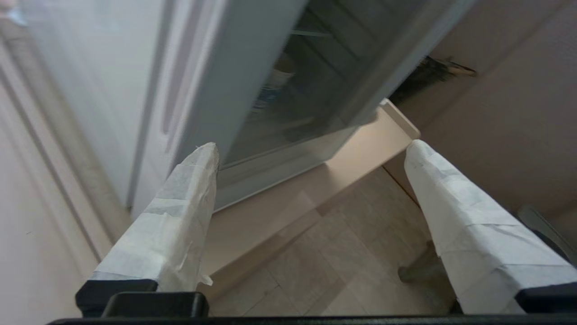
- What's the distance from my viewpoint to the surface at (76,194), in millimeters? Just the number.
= 326
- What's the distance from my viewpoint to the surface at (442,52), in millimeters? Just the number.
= 1854
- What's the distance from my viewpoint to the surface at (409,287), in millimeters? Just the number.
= 1820
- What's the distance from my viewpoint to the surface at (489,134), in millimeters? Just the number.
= 1844
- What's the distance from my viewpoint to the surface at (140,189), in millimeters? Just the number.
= 306
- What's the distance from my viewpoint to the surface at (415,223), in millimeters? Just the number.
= 2212
